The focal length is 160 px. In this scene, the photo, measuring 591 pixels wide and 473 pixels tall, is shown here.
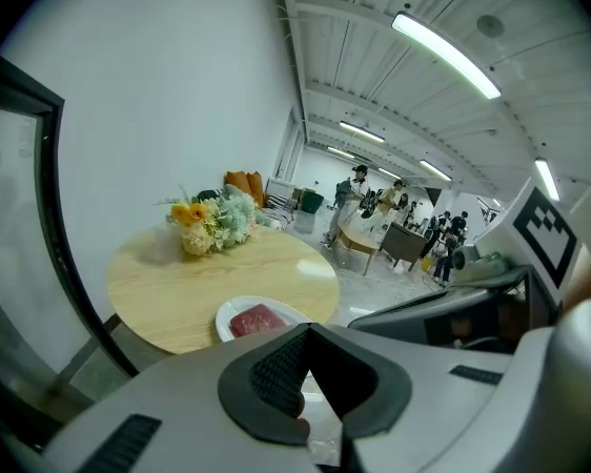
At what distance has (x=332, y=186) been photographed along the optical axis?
4.46m

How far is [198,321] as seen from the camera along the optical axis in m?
0.20

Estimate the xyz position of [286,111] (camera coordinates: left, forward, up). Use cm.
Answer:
(19.7, 260.6, 235.5)

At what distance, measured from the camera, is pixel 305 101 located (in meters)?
2.99

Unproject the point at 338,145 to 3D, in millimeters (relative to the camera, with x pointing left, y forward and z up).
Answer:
(-1249, 4385, 2775)

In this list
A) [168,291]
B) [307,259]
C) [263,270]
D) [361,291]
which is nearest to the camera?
[168,291]

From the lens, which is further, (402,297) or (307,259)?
(402,297)

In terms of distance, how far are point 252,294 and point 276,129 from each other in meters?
2.92

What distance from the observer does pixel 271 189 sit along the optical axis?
319.5 centimetres

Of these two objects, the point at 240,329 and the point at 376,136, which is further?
the point at 376,136

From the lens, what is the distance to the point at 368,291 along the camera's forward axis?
1850 mm

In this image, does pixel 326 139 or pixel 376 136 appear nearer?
pixel 376 136

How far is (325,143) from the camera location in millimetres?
4437

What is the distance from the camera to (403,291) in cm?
205.7

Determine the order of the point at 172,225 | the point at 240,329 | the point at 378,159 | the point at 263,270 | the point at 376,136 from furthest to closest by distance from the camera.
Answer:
1. the point at 378,159
2. the point at 376,136
3. the point at 263,270
4. the point at 172,225
5. the point at 240,329

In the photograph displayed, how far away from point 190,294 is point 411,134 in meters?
4.22

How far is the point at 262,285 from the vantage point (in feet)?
1.06

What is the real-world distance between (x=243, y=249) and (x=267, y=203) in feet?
7.25

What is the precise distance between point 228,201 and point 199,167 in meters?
1.01

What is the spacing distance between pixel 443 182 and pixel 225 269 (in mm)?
5900

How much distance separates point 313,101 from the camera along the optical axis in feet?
9.95

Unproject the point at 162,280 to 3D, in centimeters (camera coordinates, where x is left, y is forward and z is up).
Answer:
(25.2, 24.8, -7.8)

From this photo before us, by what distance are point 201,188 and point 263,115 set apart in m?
1.36
